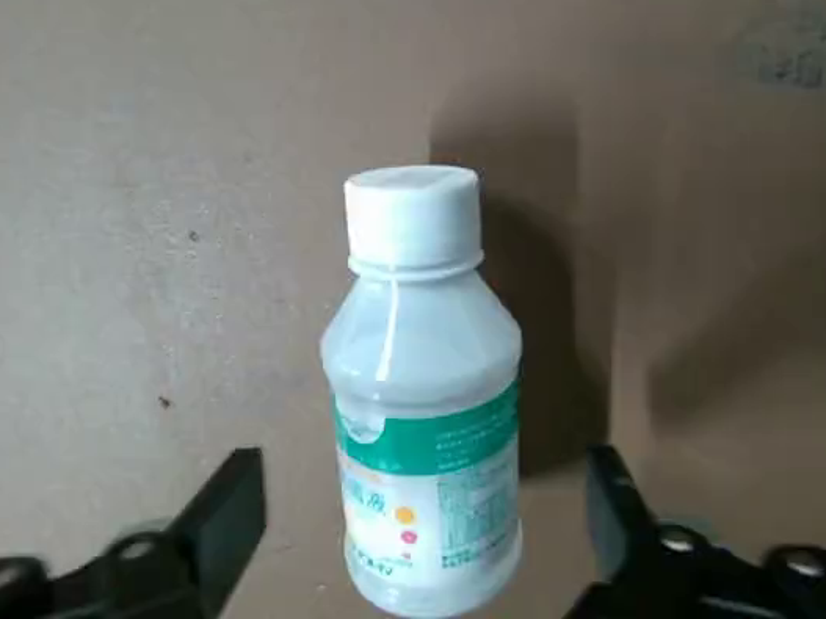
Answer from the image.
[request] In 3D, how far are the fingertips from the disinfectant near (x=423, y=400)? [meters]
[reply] 0.041
